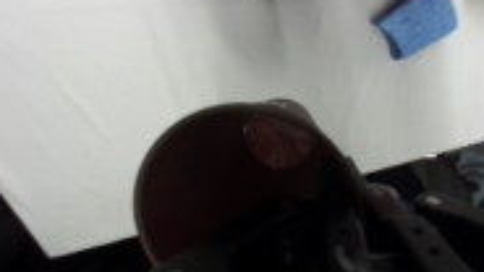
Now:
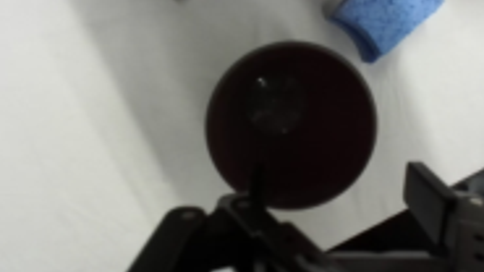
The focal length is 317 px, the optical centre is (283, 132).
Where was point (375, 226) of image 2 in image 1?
[375, 172]
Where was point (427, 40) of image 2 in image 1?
[442, 48]
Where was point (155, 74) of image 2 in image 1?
[244, 46]
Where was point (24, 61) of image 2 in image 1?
[160, 25]
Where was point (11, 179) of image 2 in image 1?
[141, 101]
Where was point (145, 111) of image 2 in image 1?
[233, 70]
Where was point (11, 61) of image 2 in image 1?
[152, 23]
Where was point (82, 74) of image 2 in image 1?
[196, 39]
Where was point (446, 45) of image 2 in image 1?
[455, 54]
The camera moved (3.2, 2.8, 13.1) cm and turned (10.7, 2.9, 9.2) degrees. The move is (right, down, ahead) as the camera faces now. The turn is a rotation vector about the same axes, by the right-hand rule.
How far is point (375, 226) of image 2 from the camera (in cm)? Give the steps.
In image 1: (375, 172)
Lens distortion: small
Without the rotation = (375, 172) rotated by (-10.7, -2.9, -9.2) degrees = (371, 218)
Shift in y = 218 - 226 = -8 px, too small to triangulate
Depth by eye ≈ 33.5 cm
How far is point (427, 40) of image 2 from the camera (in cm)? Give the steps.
In image 1: (442, 48)
Lens distortion: small
Without the rotation = (442, 48) rotated by (-10.7, -2.9, -9.2) degrees = (407, 89)
Shift in y = 89 - 40 = 49 px
Pixels from centre = 89 - 132 = -43 px
Depth = (focal length · move down - pixels from centre · move ahead) / shift = (317 · 2.8 - (-43) · 13.1) / 49 = (887.6 - (-563.3)) / 49 = 1450.9 / 49 = 29.6 cm
